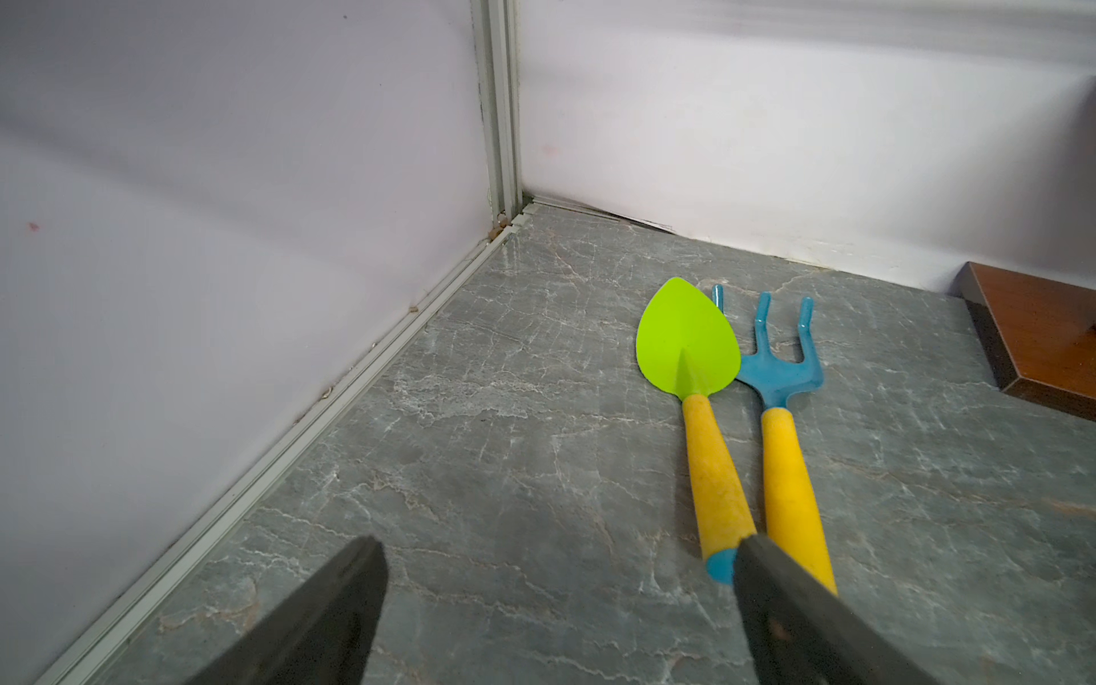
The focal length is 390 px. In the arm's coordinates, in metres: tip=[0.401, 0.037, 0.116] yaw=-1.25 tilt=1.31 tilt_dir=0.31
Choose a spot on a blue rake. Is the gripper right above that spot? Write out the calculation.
Blue rake: pixel (777, 367)
Where the gripper would land: (547, 659)
Gap right in the image ≈ 0.159 m
Gap up in the image ≈ 0.149 m
Image right, in the arm's axes = (cos(yaw), sin(yaw)) = (cos(-1.25), sin(-1.25)) = (0.315, -0.949)
Image up, in the arm's axes = (-sin(yaw), cos(yaw)) = (0.949, 0.315)
Move = gap right * image right + gap up * image up = 0.159 * (0.315, -0.949) + 0.149 * (0.949, 0.315) = (0.191, -0.104) m
Goal = tip + move = (0.401, 0.037) + (0.191, -0.104) = (0.592, -0.067) m
Distance to move = sqrt(0.191^2 + (-0.104)^2) = 0.217 m
Lined up (within 0.02 m)? 0.217 >= 0.02, so no
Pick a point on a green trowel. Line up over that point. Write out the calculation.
Green trowel: pixel (688, 338)
Where the gripper would land: (547, 659)
Gap right in the image ≈ 0.103 m
Gap up in the image ≈ 0.174 m
Image right, in the arm's axes = (cos(yaw), sin(yaw)) = (cos(-1.25), sin(-1.25)) = (0.315, -0.949)
Image up, in the arm's axes = (-sin(yaw), cos(yaw)) = (0.949, 0.315)
Move = gap right * image right + gap up * image up = 0.103 * (0.315, -0.949) + 0.174 * (0.949, 0.315) = (0.198, -0.043) m
Goal = tip + move = (0.401, 0.037) + (0.198, -0.043) = (0.599, -0.006) m
Distance to move = sqrt(0.198^2 + (-0.043)^2) = 0.203 m
Lined up to begin with (within 0.02 m)? 0.203 >= 0.02, so no
